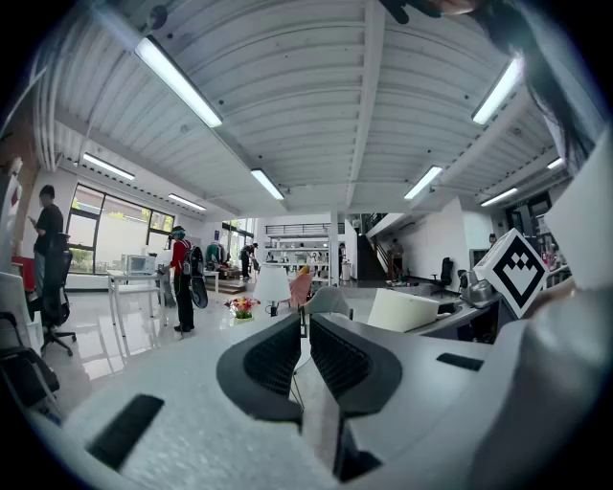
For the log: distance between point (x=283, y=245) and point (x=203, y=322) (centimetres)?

~276.5 cm

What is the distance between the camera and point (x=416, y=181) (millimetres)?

~2726 mm

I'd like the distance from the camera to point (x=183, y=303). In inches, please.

~63.3 in

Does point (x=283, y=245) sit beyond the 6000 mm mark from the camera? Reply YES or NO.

NO

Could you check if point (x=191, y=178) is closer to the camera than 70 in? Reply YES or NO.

NO

